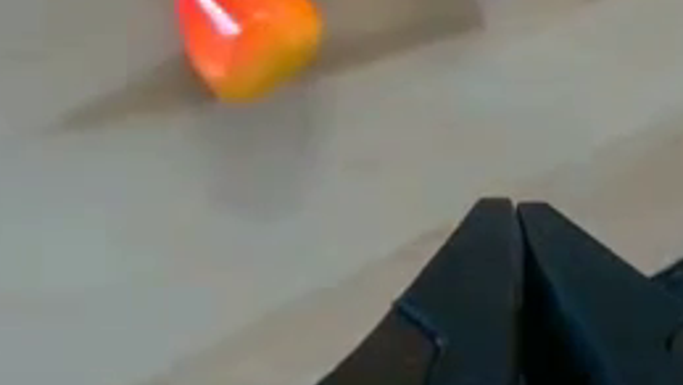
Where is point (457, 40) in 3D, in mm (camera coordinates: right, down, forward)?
(32, -42, 233)

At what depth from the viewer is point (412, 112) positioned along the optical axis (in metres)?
0.236

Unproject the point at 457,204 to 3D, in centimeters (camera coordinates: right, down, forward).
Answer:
(3.4, 0.3, 24.8)

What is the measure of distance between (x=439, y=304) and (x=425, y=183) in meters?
0.170

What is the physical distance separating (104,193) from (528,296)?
0.157m

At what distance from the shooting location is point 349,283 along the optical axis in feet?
0.809

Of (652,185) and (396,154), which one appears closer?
(396,154)

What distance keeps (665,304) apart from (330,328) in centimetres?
18.1

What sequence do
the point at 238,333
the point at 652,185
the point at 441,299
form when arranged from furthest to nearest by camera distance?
the point at 652,185 → the point at 238,333 → the point at 441,299

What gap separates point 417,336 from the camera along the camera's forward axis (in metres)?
0.069

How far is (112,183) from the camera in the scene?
0.722 feet

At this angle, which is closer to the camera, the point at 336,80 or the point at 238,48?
the point at 238,48

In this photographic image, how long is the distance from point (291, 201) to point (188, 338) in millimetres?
45

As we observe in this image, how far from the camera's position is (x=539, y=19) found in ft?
0.782

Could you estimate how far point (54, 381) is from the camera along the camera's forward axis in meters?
0.231

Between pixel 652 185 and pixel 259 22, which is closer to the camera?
pixel 259 22

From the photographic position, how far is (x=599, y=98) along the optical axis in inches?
9.91

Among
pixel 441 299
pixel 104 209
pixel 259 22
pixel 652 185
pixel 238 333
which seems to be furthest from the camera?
pixel 652 185

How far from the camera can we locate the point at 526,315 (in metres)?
0.085

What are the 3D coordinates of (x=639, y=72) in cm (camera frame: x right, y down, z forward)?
(9.2, -3.7, 25.3)

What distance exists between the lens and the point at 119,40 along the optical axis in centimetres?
21.0

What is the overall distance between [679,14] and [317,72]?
0.378 feet
